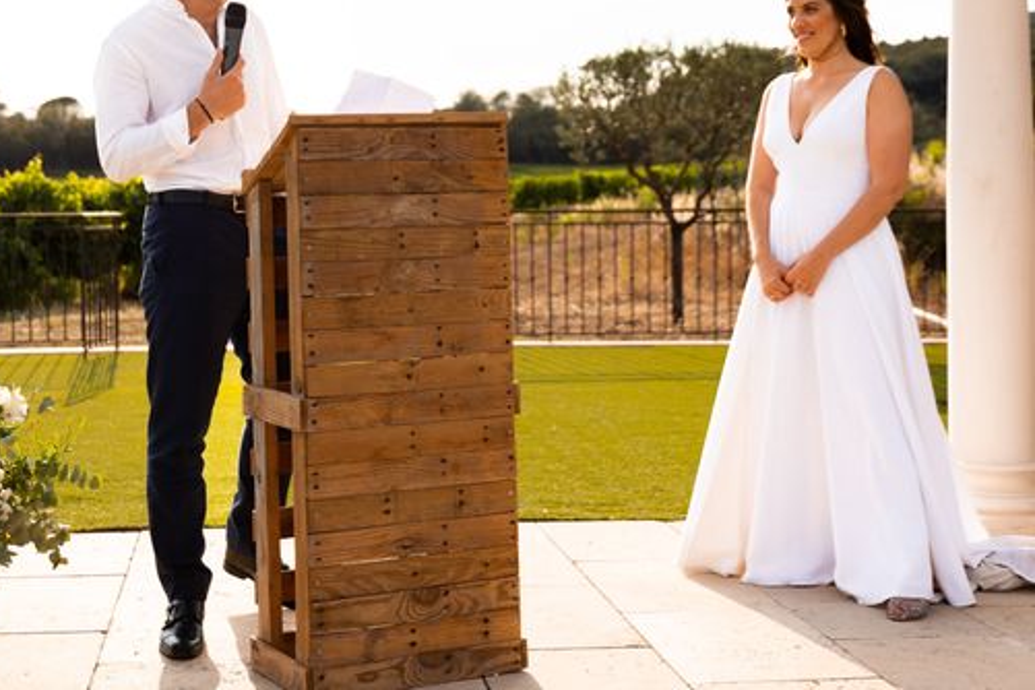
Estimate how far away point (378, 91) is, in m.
3.635
